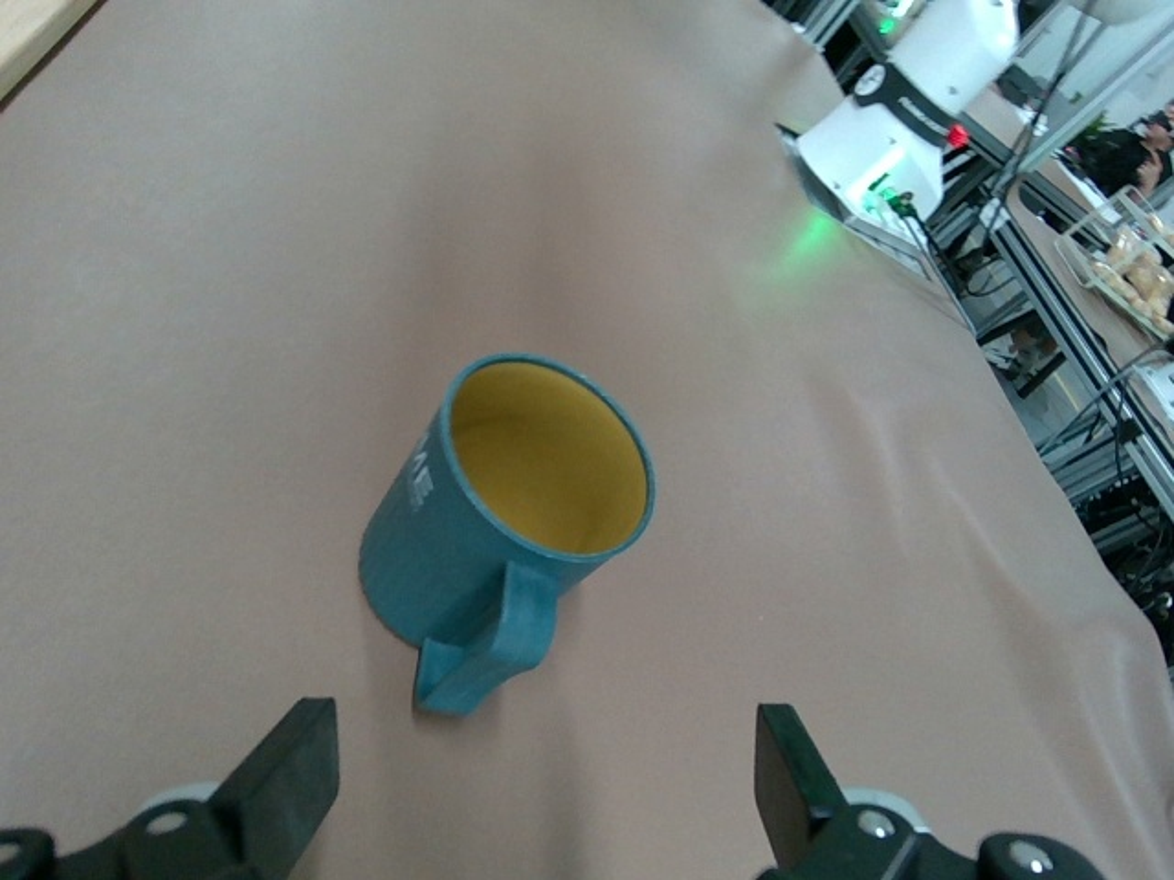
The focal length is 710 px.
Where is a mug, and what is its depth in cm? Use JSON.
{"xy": [523, 486], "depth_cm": 29.1}
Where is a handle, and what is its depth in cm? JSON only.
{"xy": [459, 677], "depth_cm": 23.0}
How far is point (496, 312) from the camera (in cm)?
41.1
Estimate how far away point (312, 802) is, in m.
0.14
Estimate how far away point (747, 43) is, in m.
1.14
